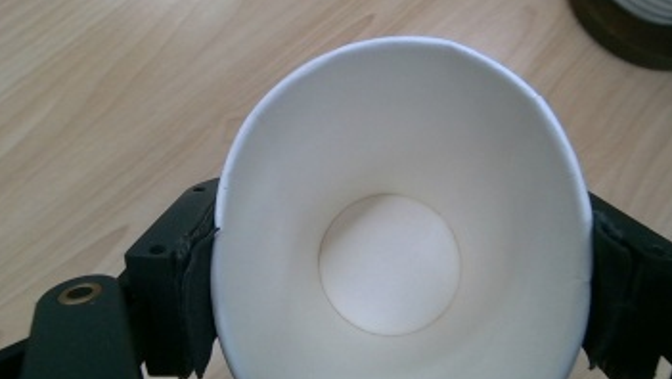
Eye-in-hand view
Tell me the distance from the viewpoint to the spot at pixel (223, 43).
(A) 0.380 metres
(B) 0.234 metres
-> (B)
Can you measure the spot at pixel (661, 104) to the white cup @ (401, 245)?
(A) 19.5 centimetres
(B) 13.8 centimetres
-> (A)
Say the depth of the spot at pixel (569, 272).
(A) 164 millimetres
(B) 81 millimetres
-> (B)
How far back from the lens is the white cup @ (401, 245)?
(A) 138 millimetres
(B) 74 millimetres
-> (A)
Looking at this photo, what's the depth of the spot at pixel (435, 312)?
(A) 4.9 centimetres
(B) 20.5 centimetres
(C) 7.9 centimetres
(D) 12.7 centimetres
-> (D)
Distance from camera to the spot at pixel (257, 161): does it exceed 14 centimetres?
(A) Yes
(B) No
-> (B)
